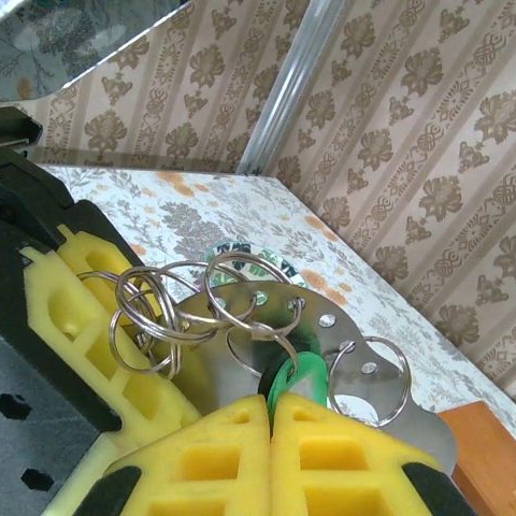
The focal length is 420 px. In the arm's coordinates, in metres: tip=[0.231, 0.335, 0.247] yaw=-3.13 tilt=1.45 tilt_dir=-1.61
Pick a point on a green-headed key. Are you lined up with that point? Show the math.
Green-headed key: pixel (296, 378)
Going straight down, the gripper lands: below the picture
Offset right in the picture ≈ 0.006 m
Offset up in the picture ≈ 0.010 m
Picture right, in the arm's axes = (cos(yaw), sin(yaw)) = (cos(-3.13), sin(-3.13)) = (-1.000, -0.012)
Picture up, in the arm's axes = (-sin(yaw), cos(yaw)) = (0.012, -1.000)
Move = offset right × picture right + offset up × picture up = 0.006 × (-1.000, -0.012) + 0.010 × (0.012, -1.000) = (-0.006, -0.010) m
Target = tip + move = (0.231, 0.335) + (-0.006, -0.010) = (0.225, 0.325) m
Distance to move = √((-0.006)² + (-0.010)²) = 0.012 m
Lined up (within 0.02 m)? 0.012 < 0.02, so yes
